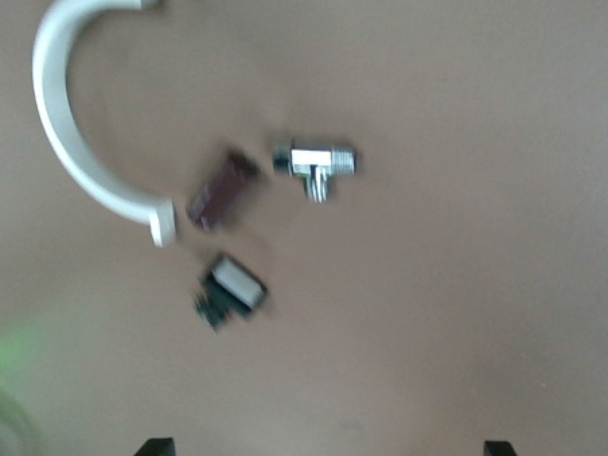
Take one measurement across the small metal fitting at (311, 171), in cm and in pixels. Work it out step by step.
True size: about 5.3 cm
Edges: (275, 169), (347, 174)
Size in the image = sqrt((347 - 275)^2 + (174 - 169)^2) = 72 px
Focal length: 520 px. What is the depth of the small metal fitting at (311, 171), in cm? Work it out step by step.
Depth = focal length * true size / size in the image = 520 * 5.3 / 72 = 38.3 cm
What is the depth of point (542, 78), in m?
0.334
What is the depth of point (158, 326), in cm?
48.4
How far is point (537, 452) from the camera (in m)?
0.481
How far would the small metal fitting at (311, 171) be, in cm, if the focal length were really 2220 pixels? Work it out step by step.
Depth = focal length * true size / size in the image = 2220 * 5.3 / 72 = 163.4 cm
